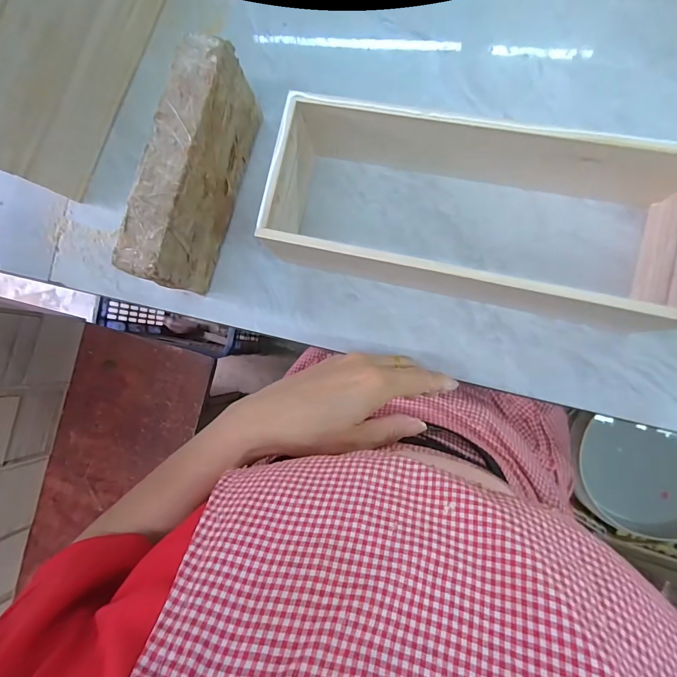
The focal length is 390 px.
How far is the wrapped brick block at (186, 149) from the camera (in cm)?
37.0
